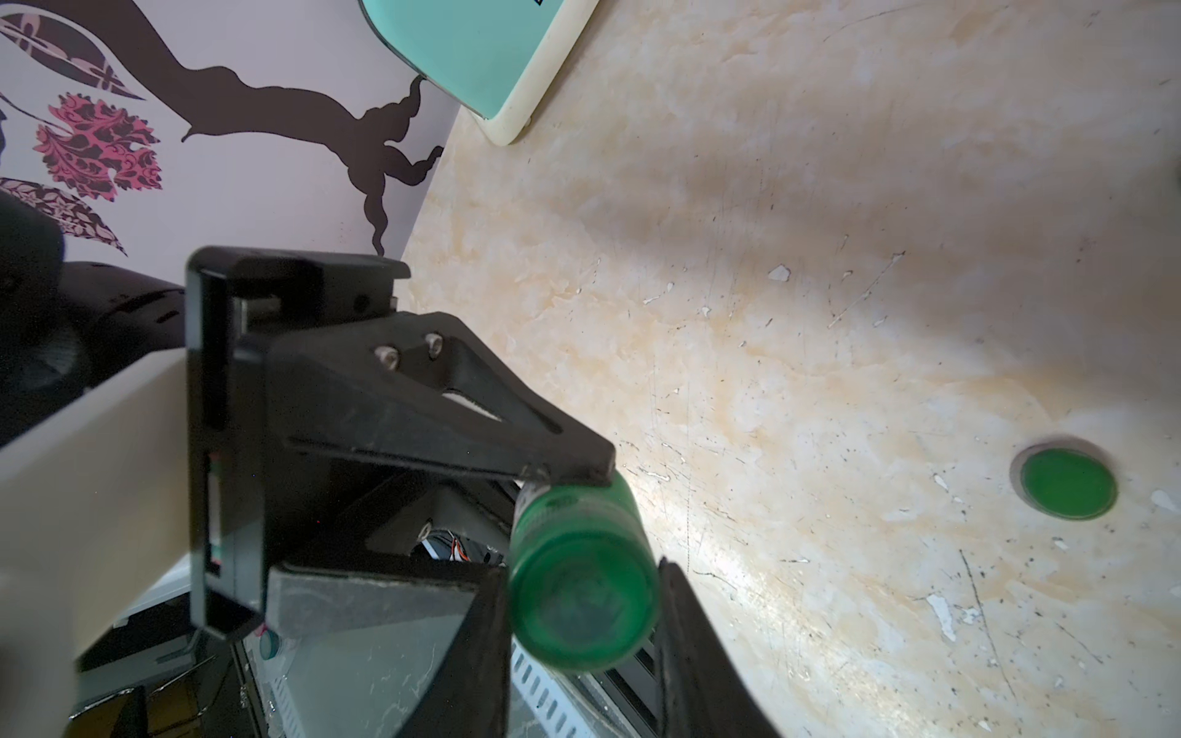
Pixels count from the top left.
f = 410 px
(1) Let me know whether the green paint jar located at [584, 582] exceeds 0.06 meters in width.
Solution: no
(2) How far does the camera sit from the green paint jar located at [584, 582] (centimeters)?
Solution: 9
